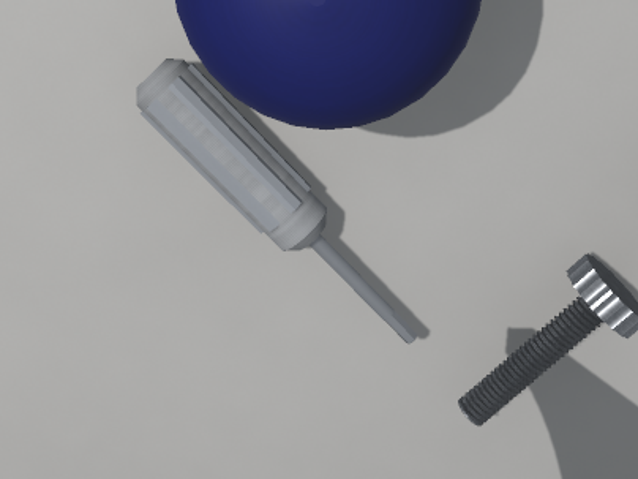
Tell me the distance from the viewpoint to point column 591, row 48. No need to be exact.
Seen from the camera, point column 591, row 48 lies at a depth of 24 cm.
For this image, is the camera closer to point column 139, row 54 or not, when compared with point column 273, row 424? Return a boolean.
True
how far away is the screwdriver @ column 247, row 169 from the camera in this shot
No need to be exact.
The screwdriver @ column 247, row 169 lies at roughly 24 cm from the camera.
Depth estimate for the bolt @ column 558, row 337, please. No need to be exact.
The distance from the camera to the bolt @ column 558, row 337 is 25 cm.
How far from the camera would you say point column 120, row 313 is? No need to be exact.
Point column 120, row 313 lies at roughly 28 cm from the camera.
